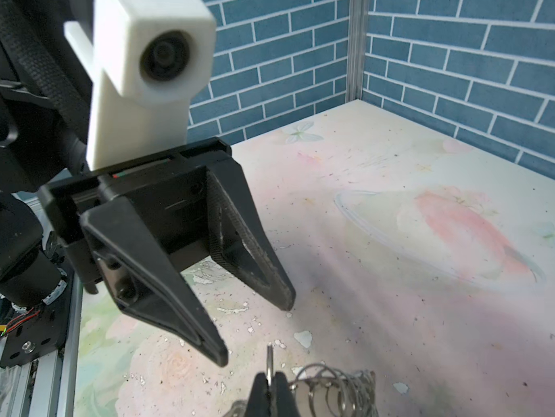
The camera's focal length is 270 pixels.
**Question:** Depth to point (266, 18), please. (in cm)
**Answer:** Point (266, 18) sits about 63.8 cm away.

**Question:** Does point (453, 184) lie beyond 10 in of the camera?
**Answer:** Yes.

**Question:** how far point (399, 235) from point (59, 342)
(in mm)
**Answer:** Somewhere around 468 mm.

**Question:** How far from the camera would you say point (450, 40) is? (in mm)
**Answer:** It's about 558 mm away.

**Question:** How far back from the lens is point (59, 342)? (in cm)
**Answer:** Roughly 31.7 cm.

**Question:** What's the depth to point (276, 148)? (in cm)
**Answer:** That's 62.9 cm.

